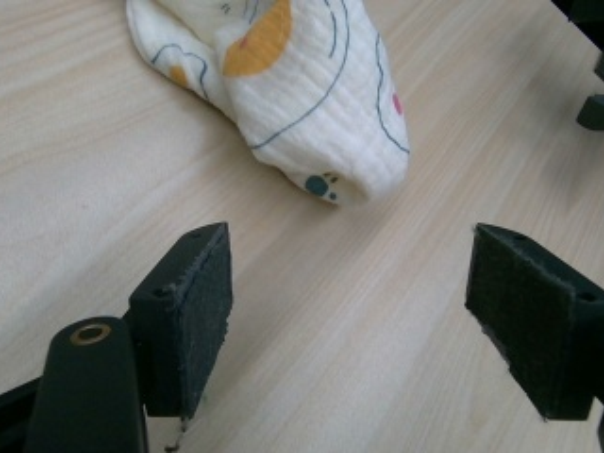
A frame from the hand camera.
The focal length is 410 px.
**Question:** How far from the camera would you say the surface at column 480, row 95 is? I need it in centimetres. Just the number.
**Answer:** 26.4

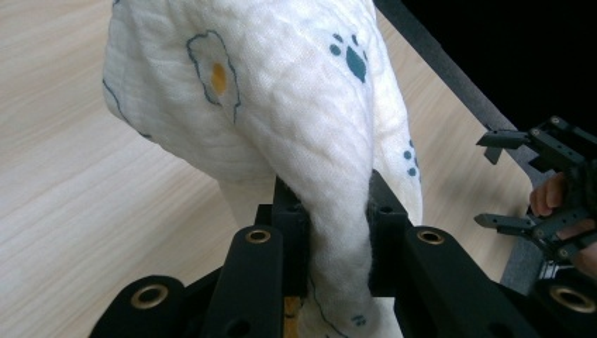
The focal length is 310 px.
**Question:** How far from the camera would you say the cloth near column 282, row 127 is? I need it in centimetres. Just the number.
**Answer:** 7.6

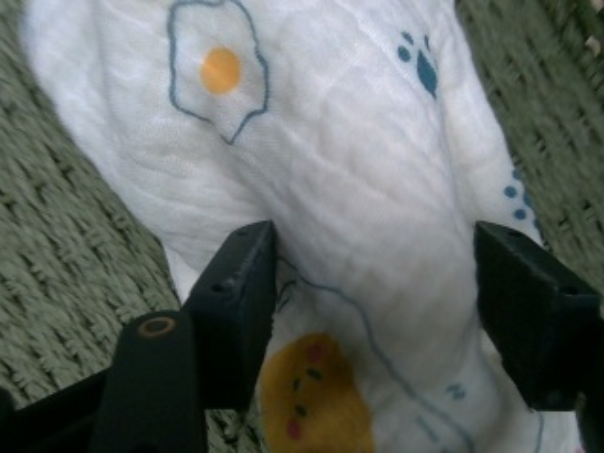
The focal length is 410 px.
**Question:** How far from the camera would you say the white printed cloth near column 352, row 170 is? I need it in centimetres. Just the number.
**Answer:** 8.3

